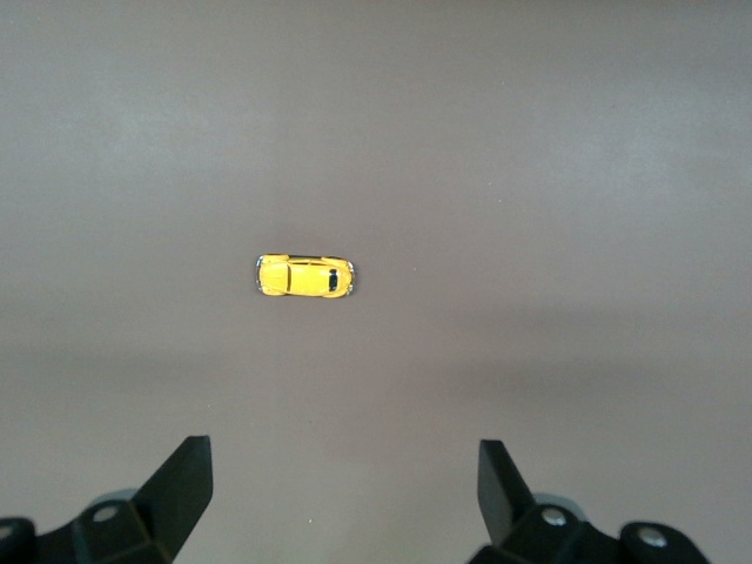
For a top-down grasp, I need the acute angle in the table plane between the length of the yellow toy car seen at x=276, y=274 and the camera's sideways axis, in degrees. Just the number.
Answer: 1
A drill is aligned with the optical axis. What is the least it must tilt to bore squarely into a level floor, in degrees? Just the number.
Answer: 9
